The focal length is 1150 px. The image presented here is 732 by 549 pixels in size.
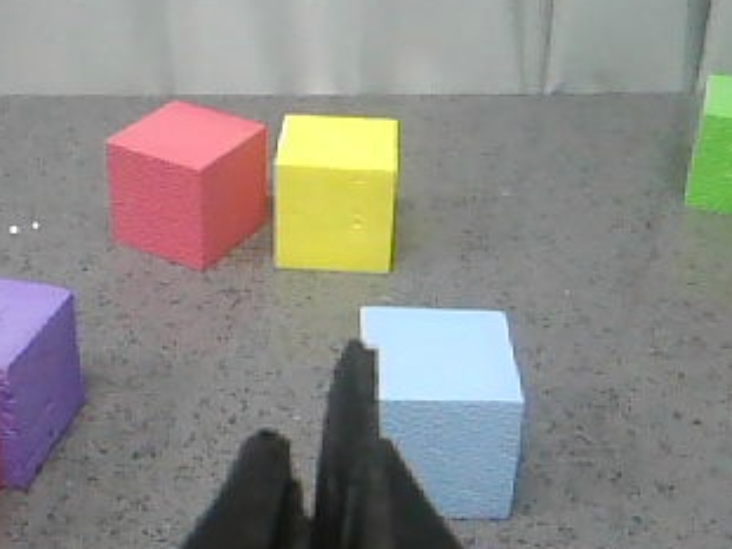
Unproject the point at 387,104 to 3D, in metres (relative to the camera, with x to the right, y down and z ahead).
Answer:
(0.014, -0.115, 0.784)

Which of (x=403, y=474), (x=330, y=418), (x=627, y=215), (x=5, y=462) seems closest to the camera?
(x=403, y=474)

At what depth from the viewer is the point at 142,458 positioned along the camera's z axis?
0.473m

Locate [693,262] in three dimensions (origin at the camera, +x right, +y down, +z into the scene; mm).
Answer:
(174, -6, 622)

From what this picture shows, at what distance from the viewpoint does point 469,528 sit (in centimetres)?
44.9

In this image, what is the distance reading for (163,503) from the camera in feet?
1.481

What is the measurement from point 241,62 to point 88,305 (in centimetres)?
27.3

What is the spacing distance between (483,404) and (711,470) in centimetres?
12.1

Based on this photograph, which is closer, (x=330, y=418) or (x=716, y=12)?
(x=330, y=418)

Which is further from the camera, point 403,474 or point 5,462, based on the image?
point 5,462

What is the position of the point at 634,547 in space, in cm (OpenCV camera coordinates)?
(10.2, 10.4, 44.5)

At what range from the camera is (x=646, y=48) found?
0.802m

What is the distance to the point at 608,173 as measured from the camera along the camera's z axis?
71.0 centimetres

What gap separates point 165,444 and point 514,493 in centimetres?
14.4

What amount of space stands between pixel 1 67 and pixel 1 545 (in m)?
0.422

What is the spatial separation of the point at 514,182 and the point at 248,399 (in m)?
0.257

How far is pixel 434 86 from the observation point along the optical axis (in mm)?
803

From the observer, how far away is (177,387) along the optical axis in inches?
20.16

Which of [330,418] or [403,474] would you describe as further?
[330,418]

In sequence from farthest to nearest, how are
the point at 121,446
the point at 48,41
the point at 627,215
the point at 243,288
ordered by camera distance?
the point at 48,41, the point at 627,215, the point at 243,288, the point at 121,446

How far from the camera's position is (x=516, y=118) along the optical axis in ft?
2.535

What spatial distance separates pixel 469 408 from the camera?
0.423 metres

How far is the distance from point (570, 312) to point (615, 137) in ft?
0.701
